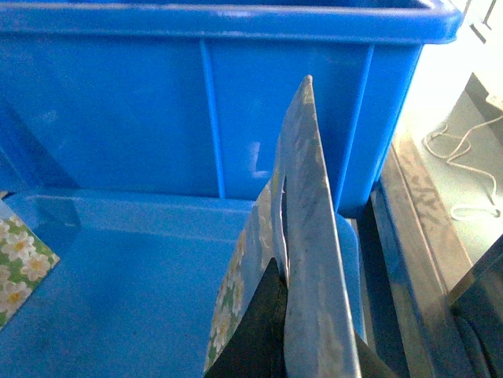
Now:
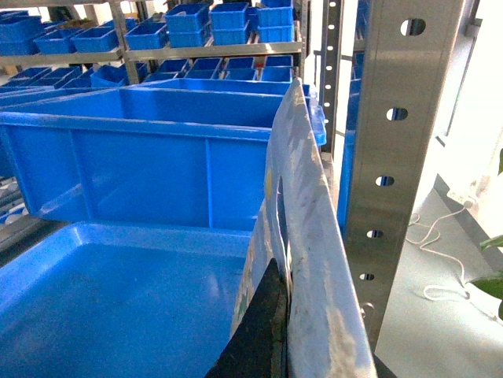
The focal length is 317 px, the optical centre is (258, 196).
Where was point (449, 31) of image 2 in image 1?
out of view
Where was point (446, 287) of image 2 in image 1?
[475, 206]
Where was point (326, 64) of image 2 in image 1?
out of view
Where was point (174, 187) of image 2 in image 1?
[153, 134]
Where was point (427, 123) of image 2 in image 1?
out of view
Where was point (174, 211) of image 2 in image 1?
[158, 171]
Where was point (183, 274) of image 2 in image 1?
[185, 282]
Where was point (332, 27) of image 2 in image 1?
out of view
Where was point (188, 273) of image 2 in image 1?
[192, 279]
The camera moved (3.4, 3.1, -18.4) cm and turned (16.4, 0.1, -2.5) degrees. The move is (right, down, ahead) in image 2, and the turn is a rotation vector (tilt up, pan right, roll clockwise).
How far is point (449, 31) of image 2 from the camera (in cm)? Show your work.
In image 1: out of view, so can't triangulate
Estimated depth ~ 16.9 cm
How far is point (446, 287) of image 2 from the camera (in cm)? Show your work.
In image 1: (475, 206)
Lens distortion: small
With the camera's turn undone = (475, 206) rotated by (-16.4, -0.1, 2.5) degrees = (484, 310)
Shift in x = 484 - 446 = 38 px
Pixels from centre = 484 - 258 = 226 px
Depth = (focal length * move right - pixels from centre * move ahead) / shift = (317 * 3.4 - 226 * (-18.4)) / 38 = (1077.8 - (-4158.4)) / 38 = 5236.2 / 38 = 137.8 cm
